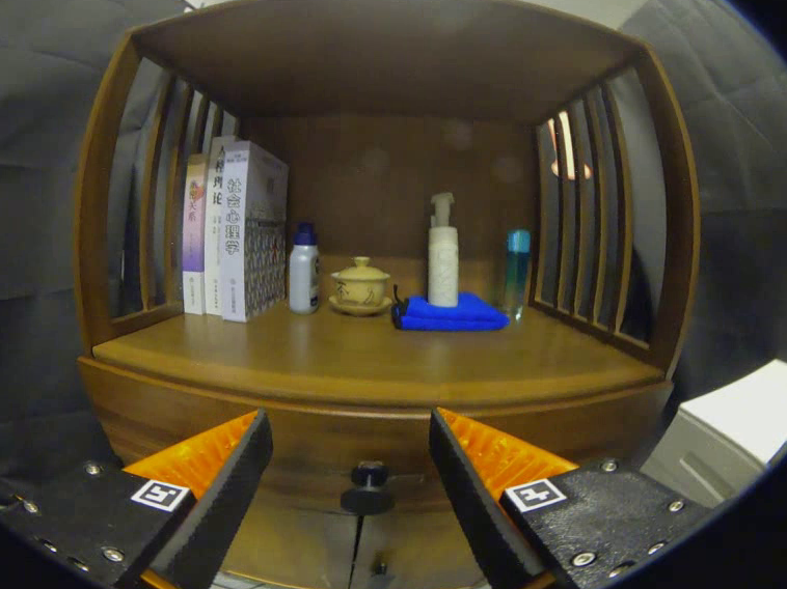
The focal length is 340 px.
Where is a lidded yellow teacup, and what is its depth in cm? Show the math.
Location: (361, 285)
Edge pixels: (333, 286), (390, 286)
Size in the image = 390 - 333 = 57 px
Real size ≈ 7.6 cm
Distance from the camera = focal length * real size / size in the image = 340 * 7.6 / 57 = 45.3 cm
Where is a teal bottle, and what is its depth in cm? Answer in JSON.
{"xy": [516, 272], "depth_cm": 44.6}
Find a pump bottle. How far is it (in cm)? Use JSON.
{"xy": [442, 252], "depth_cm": 46.3}
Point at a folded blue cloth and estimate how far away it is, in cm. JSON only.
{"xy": [450, 312], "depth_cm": 40.0}
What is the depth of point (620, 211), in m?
0.273
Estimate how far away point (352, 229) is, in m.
0.559
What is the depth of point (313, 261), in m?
0.449
